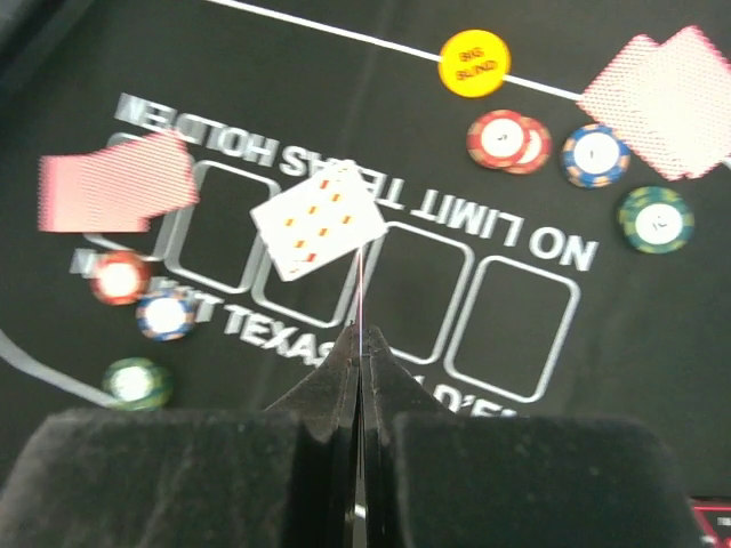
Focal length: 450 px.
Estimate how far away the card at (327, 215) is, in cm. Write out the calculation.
Real size ~ 9.1 cm
Opposite edges: (267, 246), (370, 194)
Size in pixels = sqrt((370 - 267)**2 + (246 - 194)**2) = 115 px
Depth = focal length * real size / size in pixels = 450 * 9.1 / 115 = 35.6 cm
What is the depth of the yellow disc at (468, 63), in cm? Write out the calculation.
Real size ~ 5.1 cm
Opposite edges: (439, 63), (509, 63)
Size in pixels = 509 - 439 = 70 px
Depth = focal length * real size / size in pixels = 450 * 5.1 / 70 = 32.8 cm
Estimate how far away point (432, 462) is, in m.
0.032
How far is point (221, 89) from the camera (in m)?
0.360
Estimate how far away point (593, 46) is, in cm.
31.6
